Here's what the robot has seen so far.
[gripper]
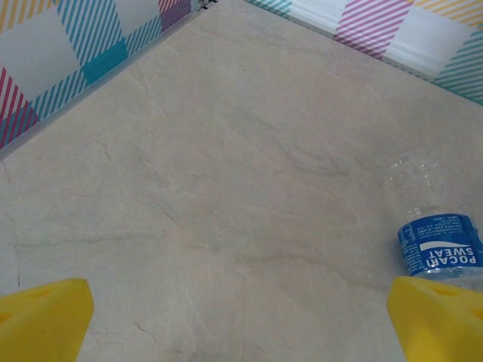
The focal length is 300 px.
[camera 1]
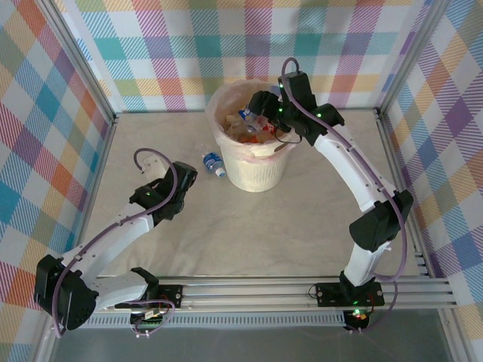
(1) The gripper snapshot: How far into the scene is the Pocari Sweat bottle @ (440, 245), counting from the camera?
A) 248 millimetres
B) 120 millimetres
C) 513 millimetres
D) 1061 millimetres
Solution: A
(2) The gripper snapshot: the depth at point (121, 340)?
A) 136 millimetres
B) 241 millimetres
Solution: B
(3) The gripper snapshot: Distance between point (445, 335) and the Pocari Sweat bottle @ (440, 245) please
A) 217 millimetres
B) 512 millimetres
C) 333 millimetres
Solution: A
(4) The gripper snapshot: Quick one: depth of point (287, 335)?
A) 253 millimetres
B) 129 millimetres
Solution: A
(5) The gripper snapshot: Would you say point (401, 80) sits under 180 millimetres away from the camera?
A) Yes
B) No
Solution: B
